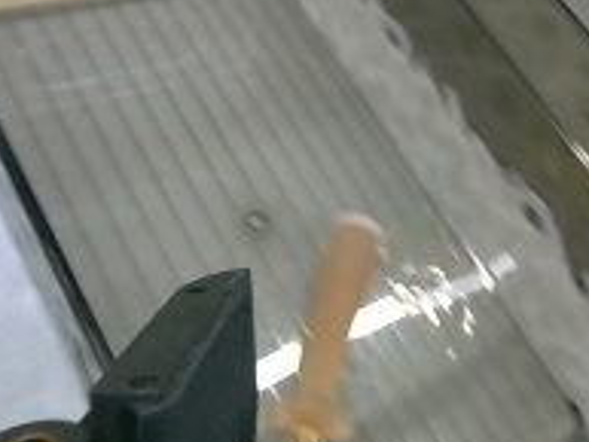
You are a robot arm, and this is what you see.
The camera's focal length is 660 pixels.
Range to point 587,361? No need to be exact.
Around 25 centimeters
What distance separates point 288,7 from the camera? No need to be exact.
Around 32 centimeters
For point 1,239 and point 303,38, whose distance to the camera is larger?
Point 303,38
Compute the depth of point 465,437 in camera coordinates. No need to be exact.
Around 22 centimeters
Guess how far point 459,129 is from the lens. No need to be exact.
Around 25 centimeters
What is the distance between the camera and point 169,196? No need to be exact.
Around 25 centimeters
